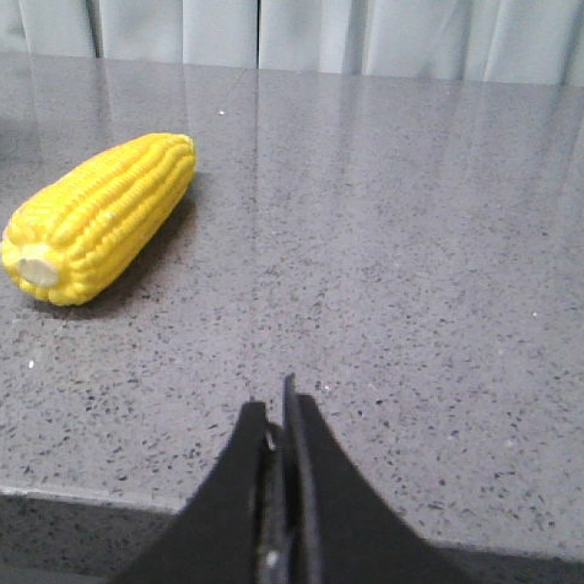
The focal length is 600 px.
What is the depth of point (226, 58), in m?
0.731
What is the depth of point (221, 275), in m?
0.302
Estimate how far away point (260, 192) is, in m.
0.398
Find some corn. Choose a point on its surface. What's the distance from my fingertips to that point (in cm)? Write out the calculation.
Where the fingertips would meet: at (284, 446), depth ≈ 11.7 cm
Corn: at (77, 233), depth ≈ 25.1 cm
Forward = object depth - fingertip depth = 25.1 - 11.7 = 13.4 cm
Right of the fingertips ≈ -8.2 cm
Down from the fingertips ≈ -5.1 cm
Total distance = √(forward² + right² + down²) = √(13.4² + (-8.2)² + (-5.1)²) = 16.5 cm
